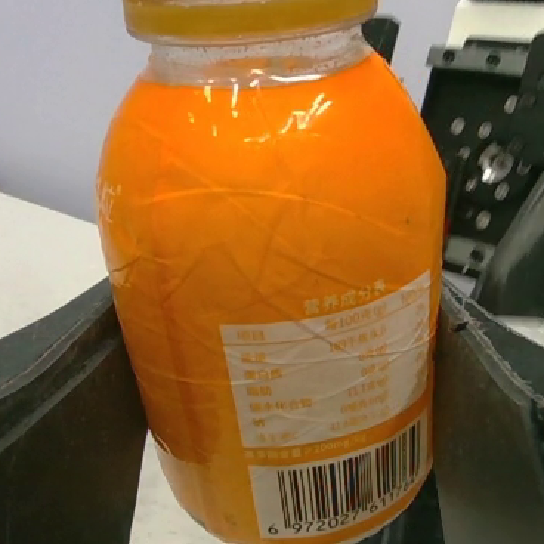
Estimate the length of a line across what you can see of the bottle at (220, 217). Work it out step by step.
Actual size ≈ 5.5 cm
Opposite edges: (99, 217), (442, 217)
Apparent size = 442 - 99 = 343 px
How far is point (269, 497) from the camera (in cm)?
10.9
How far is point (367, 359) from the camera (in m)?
0.102
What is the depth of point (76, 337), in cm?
9.9
